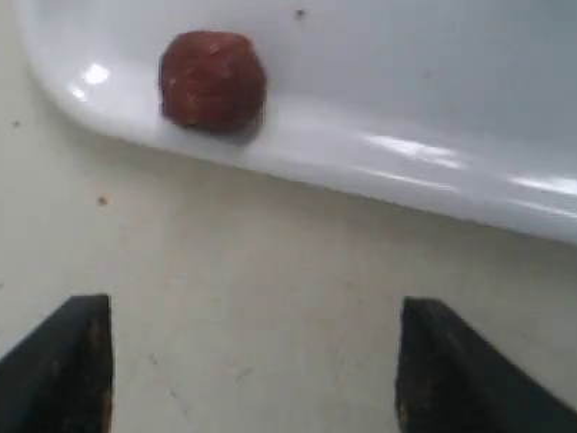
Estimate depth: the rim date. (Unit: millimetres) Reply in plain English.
The photo places the rim date at a depth of 170 mm.
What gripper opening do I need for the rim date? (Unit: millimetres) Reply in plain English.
Measured across, the rim date comes to 27 mm.
